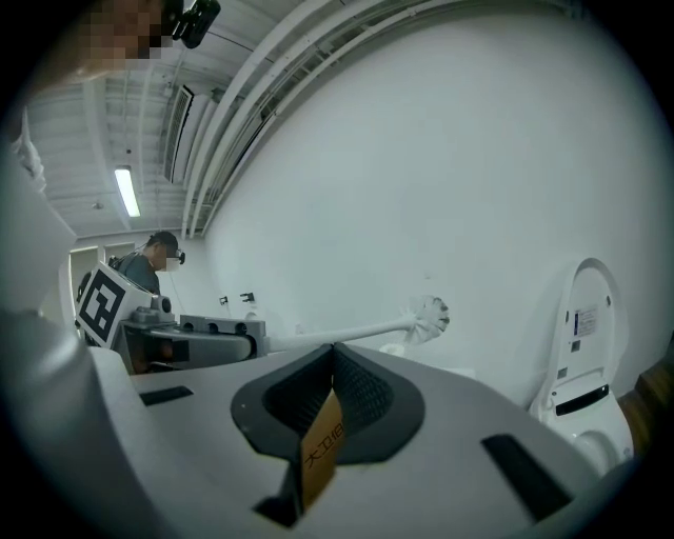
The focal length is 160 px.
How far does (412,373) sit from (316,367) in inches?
2.21

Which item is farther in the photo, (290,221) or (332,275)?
(290,221)

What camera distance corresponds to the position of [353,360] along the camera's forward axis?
0.277 ft

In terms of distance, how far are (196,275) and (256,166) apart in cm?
272.0

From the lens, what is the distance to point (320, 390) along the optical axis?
0.092m

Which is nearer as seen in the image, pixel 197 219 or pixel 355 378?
pixel 355 378

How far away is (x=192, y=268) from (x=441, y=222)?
3.993 meters

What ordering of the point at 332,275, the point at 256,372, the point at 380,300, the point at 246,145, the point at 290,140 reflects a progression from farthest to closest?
1. the point at 246,145
2. the point at 290,140
3. the point at 332,275
4. the point at 380,300
5. the point at 256,372

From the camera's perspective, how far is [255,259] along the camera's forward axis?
4.902 ft

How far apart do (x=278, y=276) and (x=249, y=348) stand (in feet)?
3.978

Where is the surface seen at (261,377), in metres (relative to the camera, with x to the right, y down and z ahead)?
(-0.037, 0.053, 0.063)

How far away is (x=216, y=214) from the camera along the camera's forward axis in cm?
218.4

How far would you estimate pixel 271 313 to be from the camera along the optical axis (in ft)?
4.674

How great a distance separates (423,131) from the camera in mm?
548

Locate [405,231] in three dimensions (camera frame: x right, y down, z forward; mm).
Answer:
(304, -167, 678)

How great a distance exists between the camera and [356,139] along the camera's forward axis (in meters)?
0.742

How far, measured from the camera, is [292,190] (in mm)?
1074

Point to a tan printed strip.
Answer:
(317,453)
